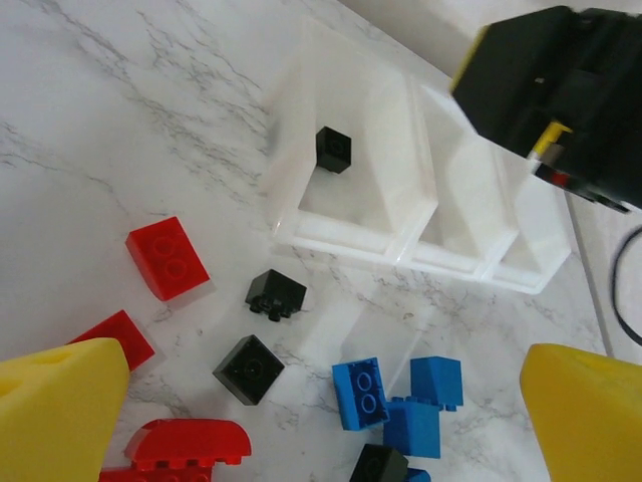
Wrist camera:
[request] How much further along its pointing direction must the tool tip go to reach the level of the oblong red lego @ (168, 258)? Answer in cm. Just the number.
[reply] 14
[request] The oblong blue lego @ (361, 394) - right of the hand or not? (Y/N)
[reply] Y
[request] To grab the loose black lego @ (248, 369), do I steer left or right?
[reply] left
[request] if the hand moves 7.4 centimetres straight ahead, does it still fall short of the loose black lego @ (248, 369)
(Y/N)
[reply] Y
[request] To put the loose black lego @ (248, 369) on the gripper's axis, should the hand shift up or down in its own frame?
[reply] down
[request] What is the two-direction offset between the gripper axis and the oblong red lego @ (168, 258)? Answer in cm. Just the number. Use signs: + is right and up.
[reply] -10, -6
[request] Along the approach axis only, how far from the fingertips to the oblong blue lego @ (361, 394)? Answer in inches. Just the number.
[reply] 5
